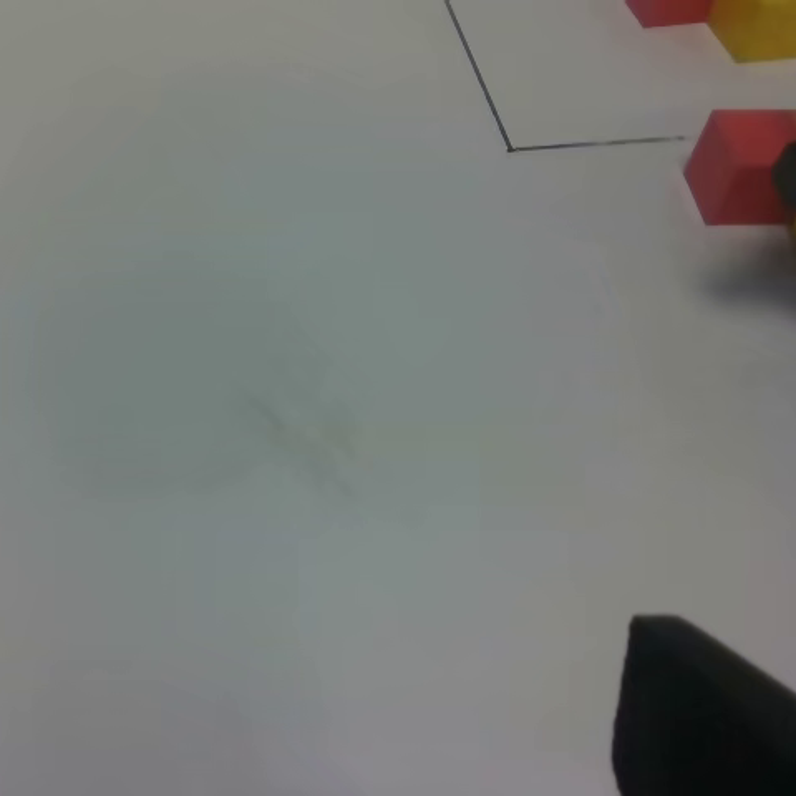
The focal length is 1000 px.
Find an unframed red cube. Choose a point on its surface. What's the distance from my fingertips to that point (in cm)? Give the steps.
Where the fingertips would meet: at (303, 649), depth ≈ 12.4 cm
Unframed red cube: at (740, 145), depth ≈ 46.7 cm
Ahead = object depth − fingertip depth = 46.7 − 12.4 = 34.3 cm
Right of the fingertips ≈ 21.0 cm
Down from the fingertips ≈ -14.9 cm
Total distance = √(ahead² + right² + down²) = √(34.3² + 21.0² + (-14.9)²) = 42.9 cm
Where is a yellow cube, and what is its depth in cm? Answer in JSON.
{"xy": [755, 29], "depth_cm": 58.5}
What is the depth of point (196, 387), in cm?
42.9
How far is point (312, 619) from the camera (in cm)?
37.2
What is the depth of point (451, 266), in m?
0.484
